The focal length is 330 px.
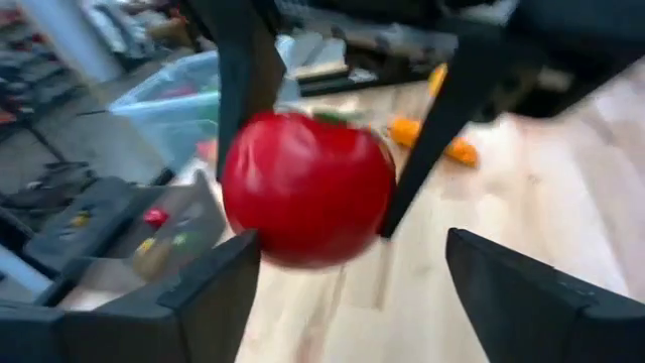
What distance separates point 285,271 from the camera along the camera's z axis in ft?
1.13

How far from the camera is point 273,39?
146mm

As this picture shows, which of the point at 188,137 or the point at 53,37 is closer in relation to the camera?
the point at 188,137

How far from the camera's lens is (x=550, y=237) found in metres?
0.29

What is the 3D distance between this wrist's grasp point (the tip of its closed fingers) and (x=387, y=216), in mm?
15

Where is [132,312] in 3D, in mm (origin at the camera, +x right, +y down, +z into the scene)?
(-34, 22, 56)

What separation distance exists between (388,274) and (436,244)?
56mm

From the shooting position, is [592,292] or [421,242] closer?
[592,292]

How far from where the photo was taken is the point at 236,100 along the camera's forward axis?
130 mm

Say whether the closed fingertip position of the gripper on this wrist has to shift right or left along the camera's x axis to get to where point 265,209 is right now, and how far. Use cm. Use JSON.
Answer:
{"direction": "left", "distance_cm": 2.9}

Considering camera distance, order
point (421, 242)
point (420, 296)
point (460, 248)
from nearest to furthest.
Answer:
point (460, 248) → point (420, 296) → point (421, 242)

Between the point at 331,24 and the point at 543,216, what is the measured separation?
0.28m

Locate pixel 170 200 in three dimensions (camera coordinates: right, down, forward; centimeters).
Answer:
(-21.4, 2.2, 45.1)

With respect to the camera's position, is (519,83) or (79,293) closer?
(519,83)

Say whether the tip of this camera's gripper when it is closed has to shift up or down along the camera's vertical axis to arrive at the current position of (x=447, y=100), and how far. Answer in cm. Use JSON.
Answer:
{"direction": "up", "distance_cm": 4.8}

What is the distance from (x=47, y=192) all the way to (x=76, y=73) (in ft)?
8.71

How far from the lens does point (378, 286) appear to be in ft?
0.98

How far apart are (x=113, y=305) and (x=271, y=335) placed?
0.26 m

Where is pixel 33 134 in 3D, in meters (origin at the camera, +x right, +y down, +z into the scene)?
(-2.858, -0.490, 3.163)

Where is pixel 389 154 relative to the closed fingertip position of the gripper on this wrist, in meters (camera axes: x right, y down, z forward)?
(0.013, -0.030, 0.008)

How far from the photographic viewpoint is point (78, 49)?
4567 millimetres

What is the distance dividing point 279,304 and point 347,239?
0.24 metres

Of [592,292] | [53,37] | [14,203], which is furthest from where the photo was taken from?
[53,37]

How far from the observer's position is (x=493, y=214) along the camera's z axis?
12.74 inches

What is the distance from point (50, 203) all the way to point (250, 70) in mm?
3349

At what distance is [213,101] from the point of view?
39.1cm

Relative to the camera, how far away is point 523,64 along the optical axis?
10.3 cm
